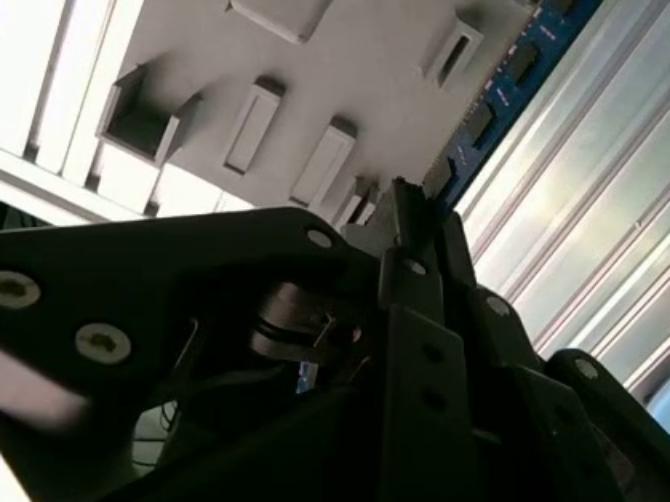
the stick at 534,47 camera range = 14.1 centimetres
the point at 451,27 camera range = 32.2 centimetres
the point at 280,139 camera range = 37.8 centimetres
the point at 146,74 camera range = 36.8 centimetres
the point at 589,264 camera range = 40.6 centimetres
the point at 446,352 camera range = 9.6 centimetres
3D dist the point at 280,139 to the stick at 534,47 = 24.9 centimetres
